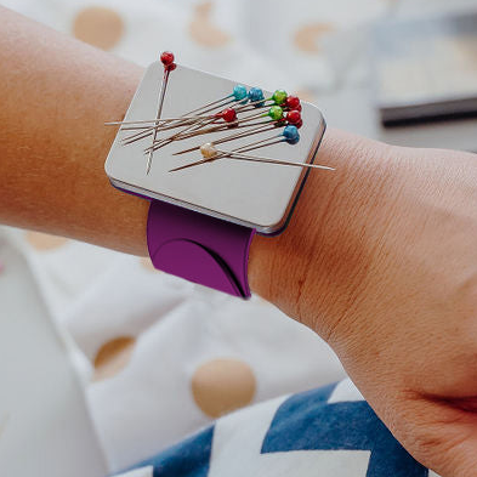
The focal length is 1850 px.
Give the depth of the magnetic pin cushion wristband relative to the camera. (Unit: cm) Format: JSON -> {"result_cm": 57.8}
What's the depth to the straight pin at (160, 103) in cm? Format: JSON -> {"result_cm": 58.8}
Range to the point at (446, 227) in cm? Format: JSON -> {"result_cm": 58.0}
the point at (460, 458) further than 90 cm from cam
Format: JSON -> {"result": false}
How far is the magnetic pin cushion wristband at (213, 169) from the straight pin at (160, 103) in cm? Format: JSON -> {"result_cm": 2.9}
Please tell me the depth of the point at (180, 186) as seen from the camera. (Unit: cm) Format: JSON -> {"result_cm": 57.6}
